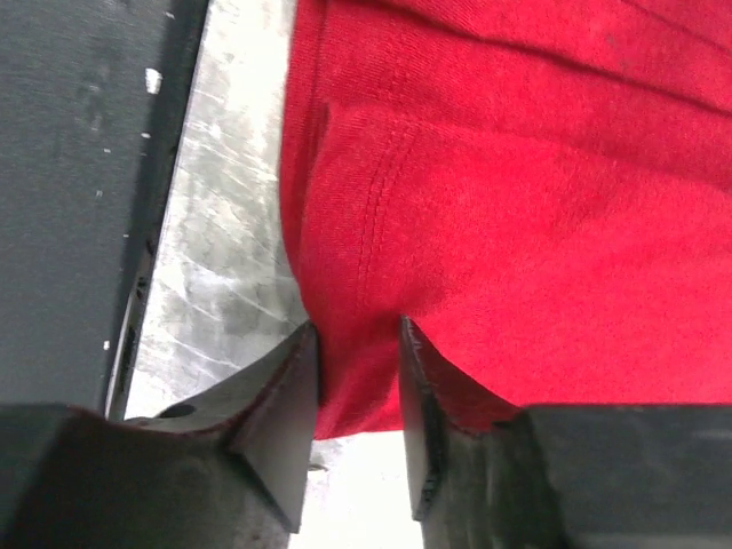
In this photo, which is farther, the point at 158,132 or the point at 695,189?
the point at 695,189

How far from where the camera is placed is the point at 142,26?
4.10 inches

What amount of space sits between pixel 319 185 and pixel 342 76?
2.9 cm

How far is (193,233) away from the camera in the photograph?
12.8 centimetres

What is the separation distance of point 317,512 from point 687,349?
0.172 metres

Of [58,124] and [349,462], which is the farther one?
[349,462]

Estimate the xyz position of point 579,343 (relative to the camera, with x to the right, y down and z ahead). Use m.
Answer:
(0.079, 0.028, 0.174)

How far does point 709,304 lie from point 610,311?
0.046 m

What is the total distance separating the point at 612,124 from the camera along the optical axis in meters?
0.137

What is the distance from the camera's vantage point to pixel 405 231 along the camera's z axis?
0.438 feet

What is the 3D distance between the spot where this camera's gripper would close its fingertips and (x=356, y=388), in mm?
20

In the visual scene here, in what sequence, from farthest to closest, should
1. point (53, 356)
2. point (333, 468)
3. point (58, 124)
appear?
1. point (333, 468)
2. point (53, 356)
3. point (58, 124)

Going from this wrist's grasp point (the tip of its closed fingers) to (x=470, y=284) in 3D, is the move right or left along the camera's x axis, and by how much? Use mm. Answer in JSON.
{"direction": "right", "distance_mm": 36}

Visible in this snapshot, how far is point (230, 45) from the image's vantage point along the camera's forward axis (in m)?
0.111

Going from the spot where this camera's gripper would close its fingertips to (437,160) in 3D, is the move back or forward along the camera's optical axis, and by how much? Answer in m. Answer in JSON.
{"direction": "back", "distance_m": 0.021}

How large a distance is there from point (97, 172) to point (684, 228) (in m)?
0.183

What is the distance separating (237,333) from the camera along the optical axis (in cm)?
14.5

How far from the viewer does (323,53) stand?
11.4cm

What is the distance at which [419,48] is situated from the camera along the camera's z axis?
4.52 inches

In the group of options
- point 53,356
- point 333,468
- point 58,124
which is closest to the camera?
point 58,124

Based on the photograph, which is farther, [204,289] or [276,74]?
[204,289]

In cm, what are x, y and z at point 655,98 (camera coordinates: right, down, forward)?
(8.7, -5.4, 13.8)

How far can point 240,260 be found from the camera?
13.5cm

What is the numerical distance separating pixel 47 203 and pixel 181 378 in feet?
0.215

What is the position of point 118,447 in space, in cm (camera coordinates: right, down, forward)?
(-2.2, 1.5, 3.8)

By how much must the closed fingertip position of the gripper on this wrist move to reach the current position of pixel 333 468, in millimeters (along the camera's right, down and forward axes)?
(-11, 61, 32)
